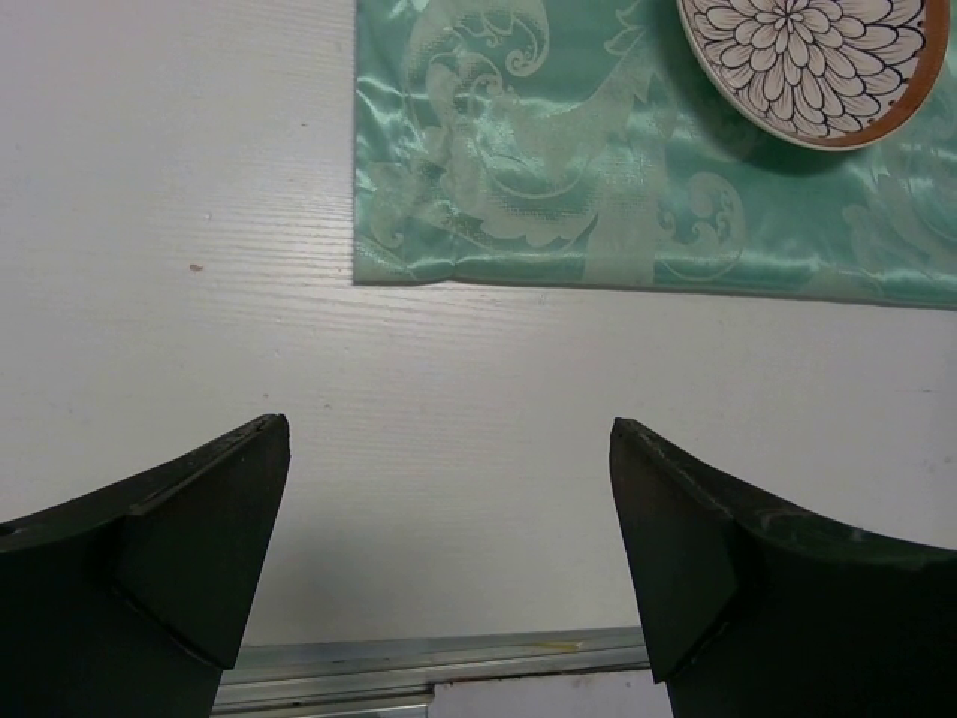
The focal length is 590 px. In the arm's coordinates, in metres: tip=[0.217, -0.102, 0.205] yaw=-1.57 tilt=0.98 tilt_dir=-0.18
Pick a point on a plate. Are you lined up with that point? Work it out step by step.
Plate: pixel (826, 74)
Going straight down, the gripper lands at: (374, 418)
Offset right in the picture ~ 0.307 m
Offset up in the picture ~ 0.237 m
Picture right, in the arm's axes = (cos(yaw), sin(yaw)) = (cos(-1.57), sin(-1.57)) = (0.001, -1.000)
Picture up, in the arm's axes = (-sin(yaw), cos(yaw)) = (1.000, 0.001)
Move = offset right * picture right + offset up * picture up = 0.307 * (0.001, -1.000) + 0.237 * (1.000, 0.001) = (0.237, -0.307) m
Target = tip + move = (0.217, -0.102) + (0.237, -0.307) = (0.454, -0.409) m
Distance to move = sqrt(0.237**2 + (-0.307)**2) = 0.388 m
Lined up (within 0.02 m)? 0.388 >= 0.02, so no
